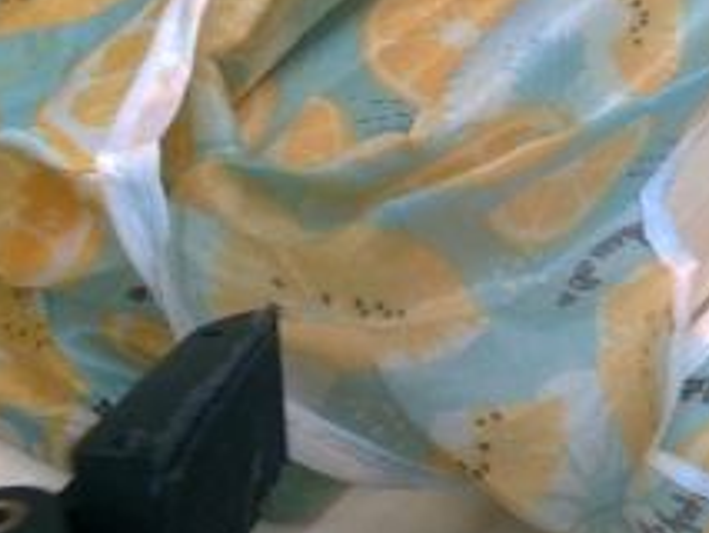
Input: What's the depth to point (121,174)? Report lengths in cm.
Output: About 10.0 centimetres from the camera.
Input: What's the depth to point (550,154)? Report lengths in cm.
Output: About 12.7 centimetres from the camera.
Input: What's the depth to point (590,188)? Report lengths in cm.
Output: About 13.3 centimetres from the camera.
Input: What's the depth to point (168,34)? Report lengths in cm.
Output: About 11.8 centimetres from the camera.
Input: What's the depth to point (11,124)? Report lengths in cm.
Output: About 10.9 centimetres from the camera.
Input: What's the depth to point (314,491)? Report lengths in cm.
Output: About 14.3 centimetres from the camera.
